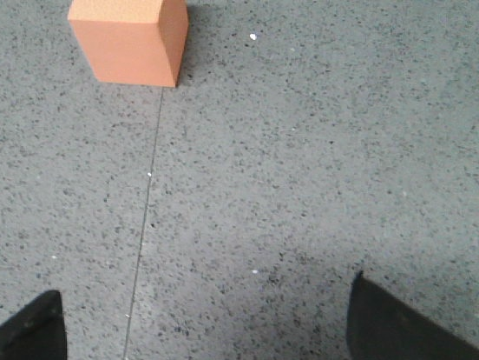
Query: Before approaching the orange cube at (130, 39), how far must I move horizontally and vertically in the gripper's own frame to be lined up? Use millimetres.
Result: It's 48 millimetres to the left and 70 millimetres up in the gripper's frame.
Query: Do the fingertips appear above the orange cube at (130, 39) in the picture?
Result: No.
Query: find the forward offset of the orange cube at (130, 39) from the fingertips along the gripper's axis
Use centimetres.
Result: 19.7 centimetres in the pointing direction.
